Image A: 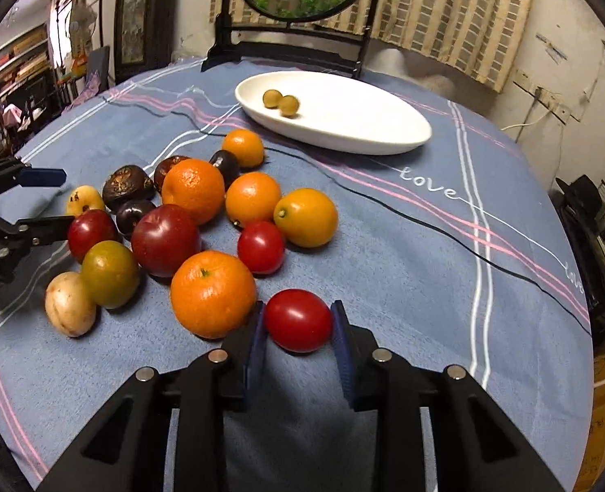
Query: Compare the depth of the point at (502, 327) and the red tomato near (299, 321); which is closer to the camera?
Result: red tomato near (299, 321)
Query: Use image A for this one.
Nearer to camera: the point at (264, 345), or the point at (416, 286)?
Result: point at (264, 345)
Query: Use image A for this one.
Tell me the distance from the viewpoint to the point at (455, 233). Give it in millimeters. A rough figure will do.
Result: 186
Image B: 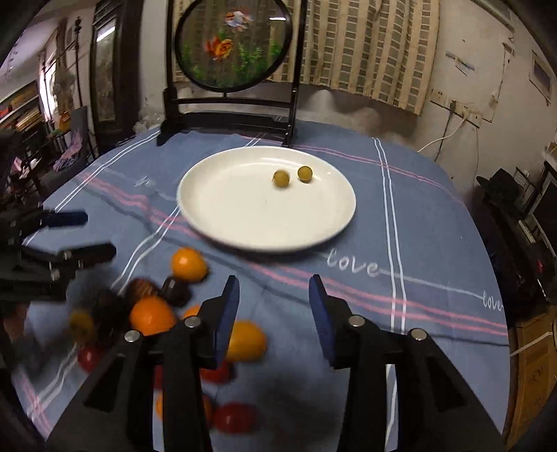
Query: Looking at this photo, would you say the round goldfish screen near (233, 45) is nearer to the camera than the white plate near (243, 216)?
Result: Nope.
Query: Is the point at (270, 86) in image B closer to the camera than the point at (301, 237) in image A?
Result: Nope.
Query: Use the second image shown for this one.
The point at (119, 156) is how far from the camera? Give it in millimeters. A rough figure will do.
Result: 409
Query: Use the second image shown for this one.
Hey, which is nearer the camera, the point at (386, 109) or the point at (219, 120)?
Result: point at (219, 120)
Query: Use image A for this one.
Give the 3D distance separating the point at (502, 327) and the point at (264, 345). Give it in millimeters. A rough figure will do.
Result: 171
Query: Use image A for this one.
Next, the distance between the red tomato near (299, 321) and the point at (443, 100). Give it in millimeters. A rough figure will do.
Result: 612
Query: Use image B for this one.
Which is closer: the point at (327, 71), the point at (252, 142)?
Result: point at (252, 142)
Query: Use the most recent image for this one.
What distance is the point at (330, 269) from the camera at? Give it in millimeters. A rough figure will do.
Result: 235
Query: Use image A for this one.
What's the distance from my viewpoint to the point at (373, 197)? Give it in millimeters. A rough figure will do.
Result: 202
